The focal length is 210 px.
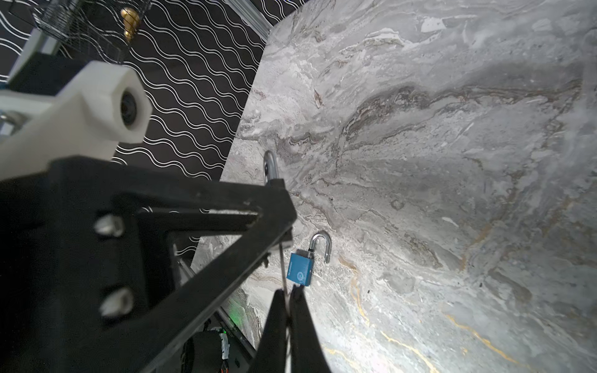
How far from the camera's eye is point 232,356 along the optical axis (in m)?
0.331

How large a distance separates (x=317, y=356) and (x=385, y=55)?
37.2 centimetres

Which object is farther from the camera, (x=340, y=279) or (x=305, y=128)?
(x=305, y=128)

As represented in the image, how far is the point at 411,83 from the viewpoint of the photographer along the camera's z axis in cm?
27.5

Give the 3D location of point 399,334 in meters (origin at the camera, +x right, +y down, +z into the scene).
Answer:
(0.109, 0.141, 0.205)

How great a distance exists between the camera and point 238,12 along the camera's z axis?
651 mm

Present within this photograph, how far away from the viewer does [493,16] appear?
23.2cm

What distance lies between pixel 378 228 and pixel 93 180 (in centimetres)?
25.5

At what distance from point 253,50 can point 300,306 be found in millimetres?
780

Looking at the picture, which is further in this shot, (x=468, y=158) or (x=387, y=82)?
(x=387, y=82)

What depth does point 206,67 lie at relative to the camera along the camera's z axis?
602mm

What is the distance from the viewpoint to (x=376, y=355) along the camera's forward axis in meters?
0.213

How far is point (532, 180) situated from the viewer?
0.174 m

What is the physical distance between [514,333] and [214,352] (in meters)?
0.367

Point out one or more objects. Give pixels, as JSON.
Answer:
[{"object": "key", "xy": [282, 268]}]

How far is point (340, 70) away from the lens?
37.9 centimetres

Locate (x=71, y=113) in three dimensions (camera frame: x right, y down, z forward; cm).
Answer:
(-9.8, -2.9, 9.5)

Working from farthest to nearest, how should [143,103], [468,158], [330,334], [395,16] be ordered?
[395,16]
[330,334]
[468,158]
[143,103]
